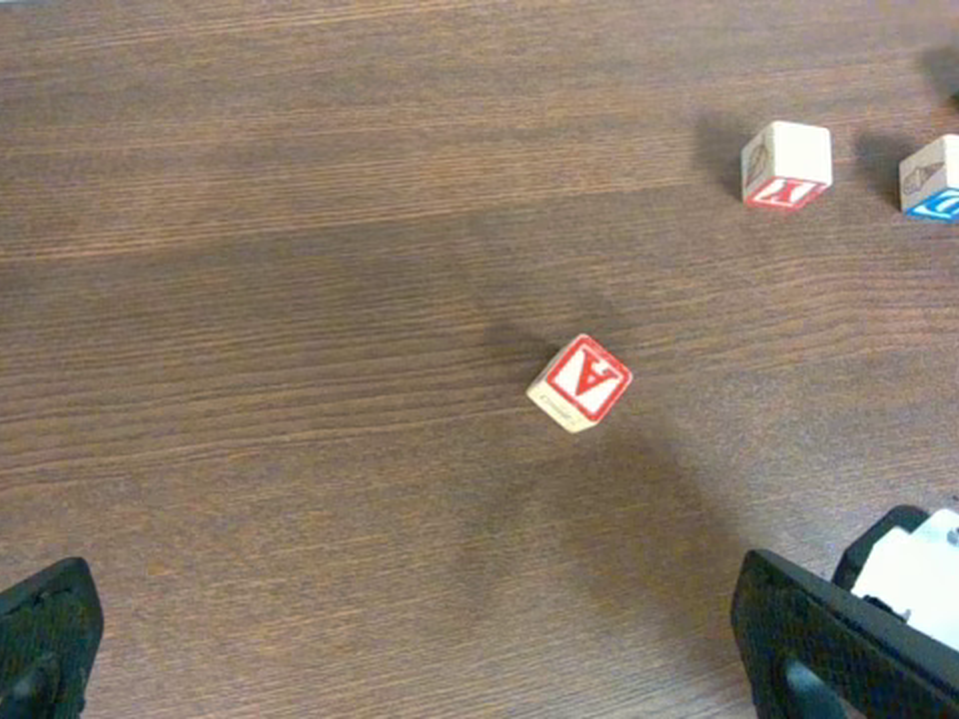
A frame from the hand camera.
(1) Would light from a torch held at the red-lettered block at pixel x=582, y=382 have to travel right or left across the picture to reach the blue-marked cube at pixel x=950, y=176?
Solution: right
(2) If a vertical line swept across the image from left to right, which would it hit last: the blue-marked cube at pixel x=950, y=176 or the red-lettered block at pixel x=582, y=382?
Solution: the blue-marked cube
